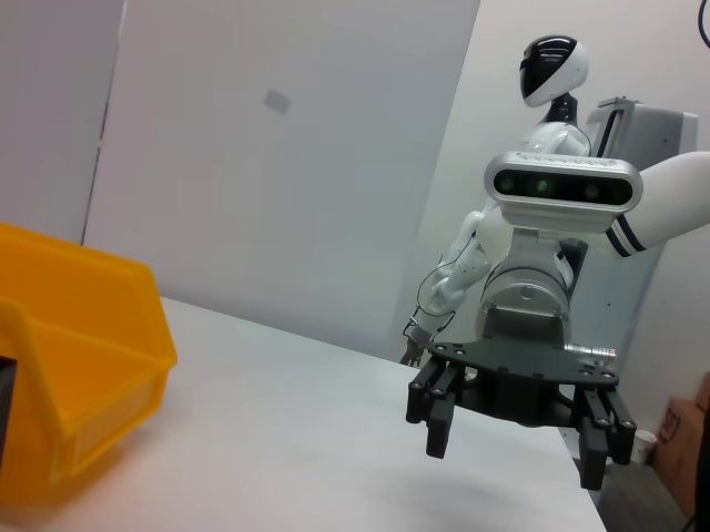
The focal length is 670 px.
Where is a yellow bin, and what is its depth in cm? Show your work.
Pixel: (78, 378)
Opposite edges: (88, 249), (88, 479)
Span in the image = 479 - 249 = 230 px
Actual span: about 15.3 cm
Depth = focal length * actual span / span in the image = 670 * 15.3 / 230 = 44.6 cm
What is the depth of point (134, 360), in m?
0.468
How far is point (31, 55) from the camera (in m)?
0.639
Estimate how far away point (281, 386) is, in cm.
63.8
